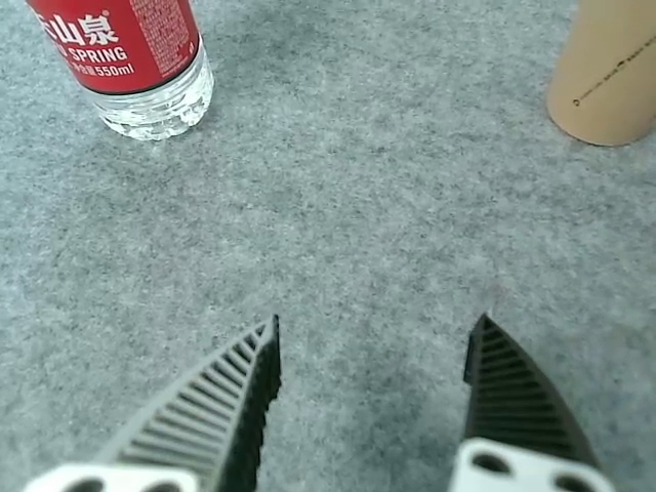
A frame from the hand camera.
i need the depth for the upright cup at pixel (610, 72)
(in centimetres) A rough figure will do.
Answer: Estimated at 19 cm.
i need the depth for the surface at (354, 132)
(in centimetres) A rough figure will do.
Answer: Estimated at 22 cm.
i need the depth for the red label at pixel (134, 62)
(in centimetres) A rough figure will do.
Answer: Estimated at 18 cm.
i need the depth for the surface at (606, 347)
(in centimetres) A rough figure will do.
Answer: Estimated at 17 cm.
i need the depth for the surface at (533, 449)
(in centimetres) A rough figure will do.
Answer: Estimated at 7 cm.
